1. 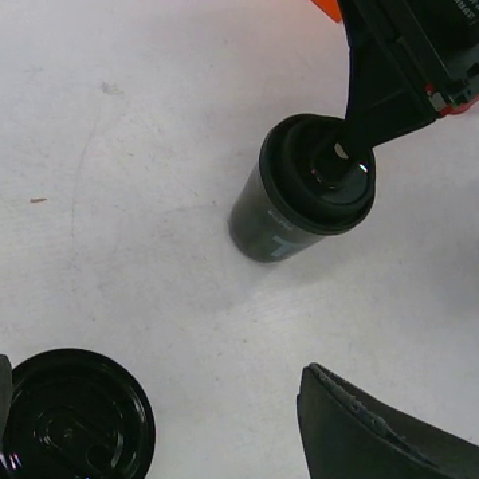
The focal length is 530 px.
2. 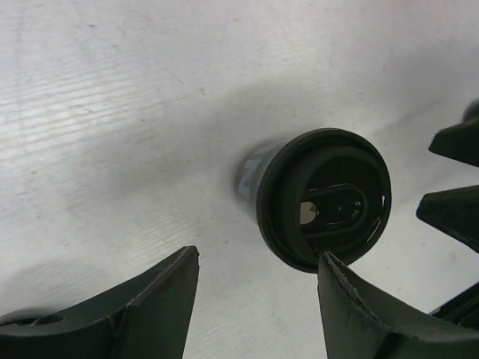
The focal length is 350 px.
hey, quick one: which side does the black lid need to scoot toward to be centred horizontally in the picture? Left
